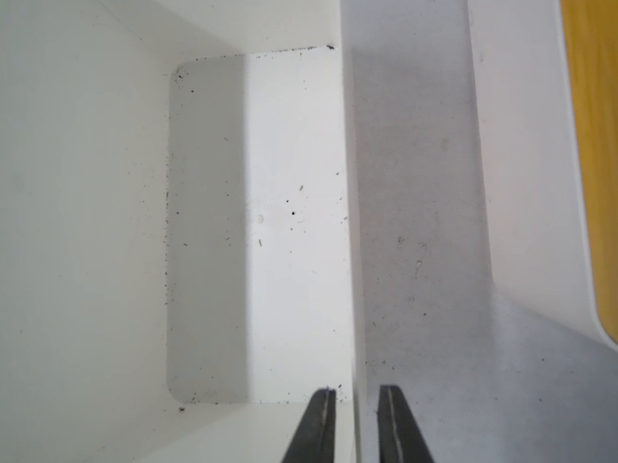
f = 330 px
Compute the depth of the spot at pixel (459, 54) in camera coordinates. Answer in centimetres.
18.9 cm

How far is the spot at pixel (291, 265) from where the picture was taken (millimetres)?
201 mm

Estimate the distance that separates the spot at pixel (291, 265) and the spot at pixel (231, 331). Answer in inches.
2.0 in

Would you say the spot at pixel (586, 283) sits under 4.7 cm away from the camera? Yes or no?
No

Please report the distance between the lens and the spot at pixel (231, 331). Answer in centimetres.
20.5 cm

